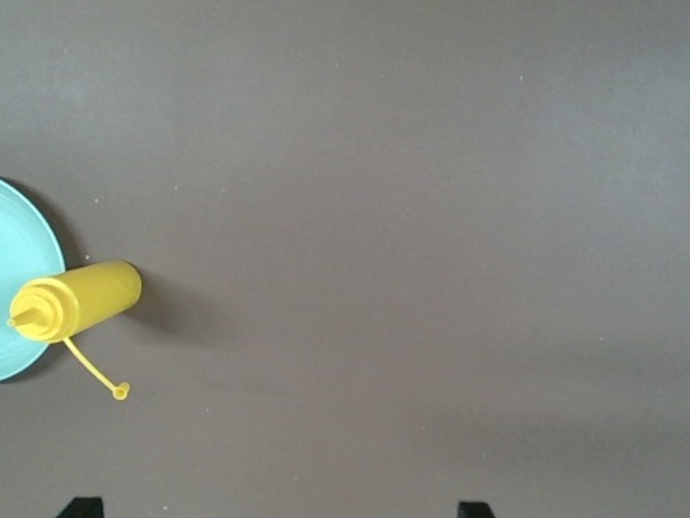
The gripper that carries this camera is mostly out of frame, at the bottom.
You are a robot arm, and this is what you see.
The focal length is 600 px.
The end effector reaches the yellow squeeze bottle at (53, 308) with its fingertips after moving 16.8 centimetres to the left, 2.3 centimetres up and 24.1 centimetres forward.
